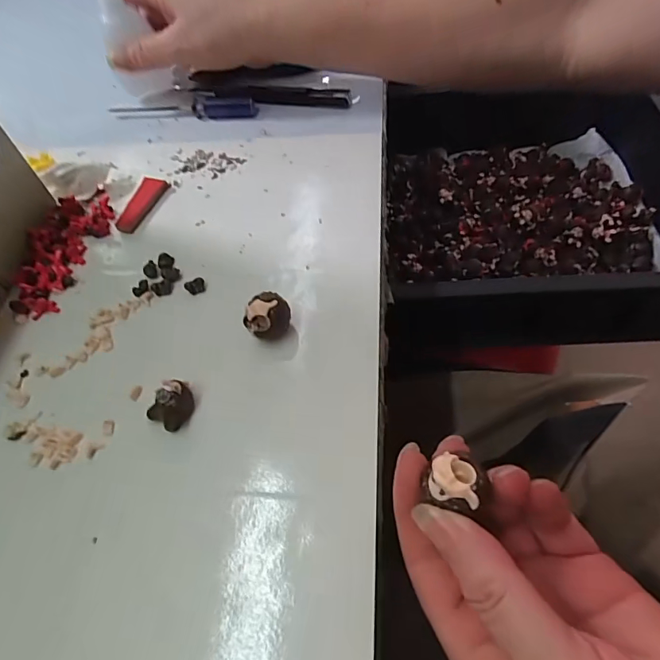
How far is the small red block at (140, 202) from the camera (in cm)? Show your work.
Edges: (161, 179), (118, 231)
True size parallel to the image plane ≈ 4.7 cm
Size in the image = √((161 − 118)² + (231 − 179)²) = 67 px
Focal length ≈ 460 px
Depth = focal length × true size ÷ size in the image = 460 × 4.7 ÷ 67 = 32.3 cm
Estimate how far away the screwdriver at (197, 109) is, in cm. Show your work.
Edges: (109, 108), (257, 108)
True size parallel to the image plane ≈ 12.1 cm
Size in the image = 257 − 109 = 148 px
Depth = focal length × true size ÷ size in the image = 460 × 12.1 ÷ 148 = 37.6 cm
